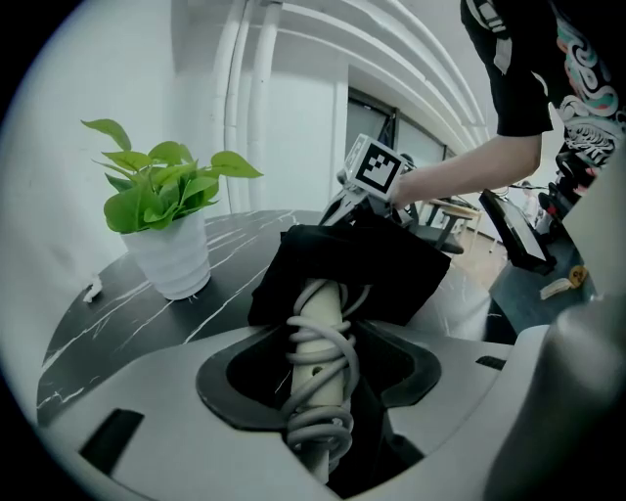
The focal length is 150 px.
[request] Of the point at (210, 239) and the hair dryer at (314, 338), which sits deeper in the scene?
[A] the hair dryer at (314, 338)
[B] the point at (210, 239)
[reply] [B] the point at (210, 239)
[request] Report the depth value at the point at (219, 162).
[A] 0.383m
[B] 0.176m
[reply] [B] 0.176m
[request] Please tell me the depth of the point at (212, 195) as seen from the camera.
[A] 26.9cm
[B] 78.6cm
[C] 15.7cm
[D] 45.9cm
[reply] [C] 15.7cm
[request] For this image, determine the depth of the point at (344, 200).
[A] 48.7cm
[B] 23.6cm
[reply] [B] 23.6cm
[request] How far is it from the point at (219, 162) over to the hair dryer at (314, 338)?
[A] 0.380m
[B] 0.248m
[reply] [B] 0.248m
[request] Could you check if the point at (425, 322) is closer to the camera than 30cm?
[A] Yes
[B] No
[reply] [A] Yes
